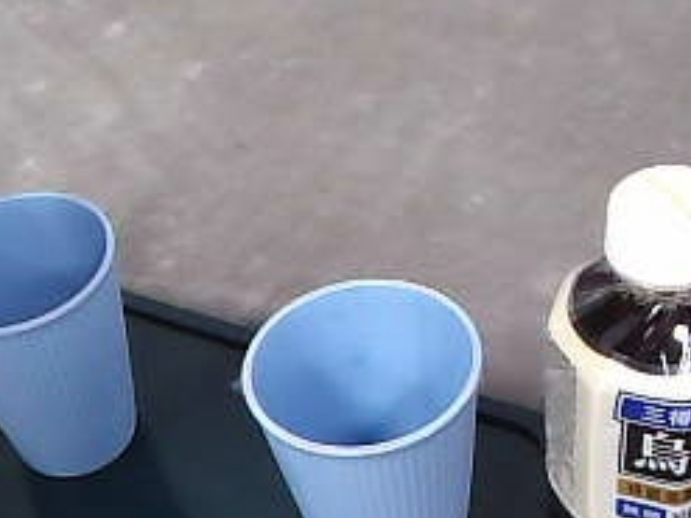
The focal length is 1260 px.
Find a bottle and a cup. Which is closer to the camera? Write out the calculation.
Bottle: at (661, 334), depth ≈ 33.4 cm
Cup: at (365, 371), depth ≈ 48.3 cm
Depths: 33.4 < 48.3
Closer: bottle
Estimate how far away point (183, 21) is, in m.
0.804
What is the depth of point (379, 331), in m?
0.470
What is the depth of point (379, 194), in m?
0.659
